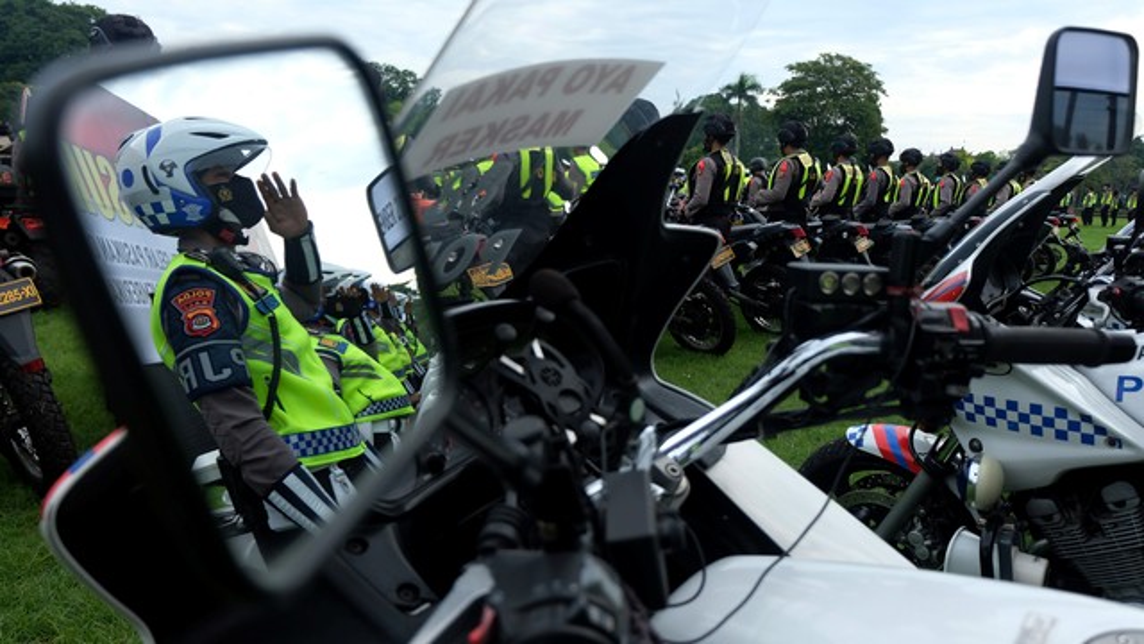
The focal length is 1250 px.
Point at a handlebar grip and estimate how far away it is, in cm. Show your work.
Location: (1057, 346)
Edge pixels: (985, 344), (1135, 347)
Size in pixels = √((1135 − 985)² + (347 − 344)²) = 150 px
True size ≈ 12.0 cm
Distance = focal length × true size ÷ size in pixels = 1250 × 12.0 ÷ 150 = 100.0 cm
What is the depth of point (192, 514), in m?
0.627
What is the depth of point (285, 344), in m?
1.307
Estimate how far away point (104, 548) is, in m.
0.998
